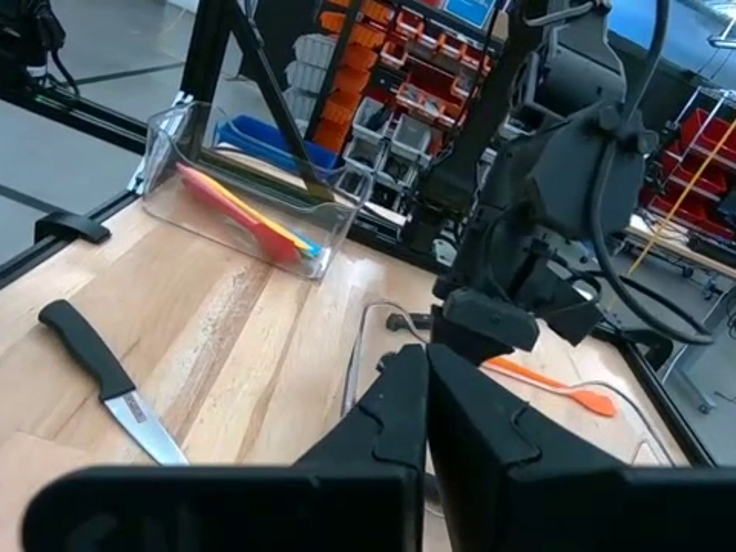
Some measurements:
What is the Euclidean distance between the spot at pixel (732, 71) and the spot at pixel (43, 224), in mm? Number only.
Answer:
5827
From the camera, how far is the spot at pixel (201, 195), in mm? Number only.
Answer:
612
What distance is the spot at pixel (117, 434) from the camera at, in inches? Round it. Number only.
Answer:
13
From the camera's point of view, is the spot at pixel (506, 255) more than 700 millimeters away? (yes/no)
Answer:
no
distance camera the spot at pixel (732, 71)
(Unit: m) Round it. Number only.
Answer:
4.53
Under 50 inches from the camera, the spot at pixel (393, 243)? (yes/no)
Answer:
yes
